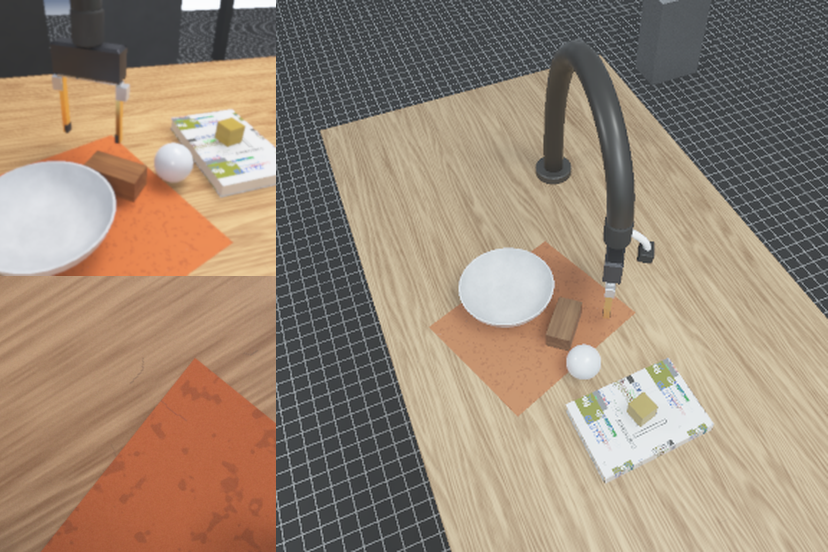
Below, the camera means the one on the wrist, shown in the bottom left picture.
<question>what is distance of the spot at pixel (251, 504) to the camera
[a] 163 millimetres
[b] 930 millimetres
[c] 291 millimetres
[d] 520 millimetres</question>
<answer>a</answer>
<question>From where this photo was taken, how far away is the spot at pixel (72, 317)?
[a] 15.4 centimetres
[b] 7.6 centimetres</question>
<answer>a</answer>
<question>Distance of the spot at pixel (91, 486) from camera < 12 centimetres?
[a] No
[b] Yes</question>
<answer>a</answer>
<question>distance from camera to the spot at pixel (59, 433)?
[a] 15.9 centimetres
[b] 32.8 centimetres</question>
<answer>a</answer>
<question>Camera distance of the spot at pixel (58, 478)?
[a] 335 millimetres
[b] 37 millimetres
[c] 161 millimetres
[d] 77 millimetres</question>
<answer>c</answer>
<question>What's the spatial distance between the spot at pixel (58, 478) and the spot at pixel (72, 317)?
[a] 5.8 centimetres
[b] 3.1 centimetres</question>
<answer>a</answer>
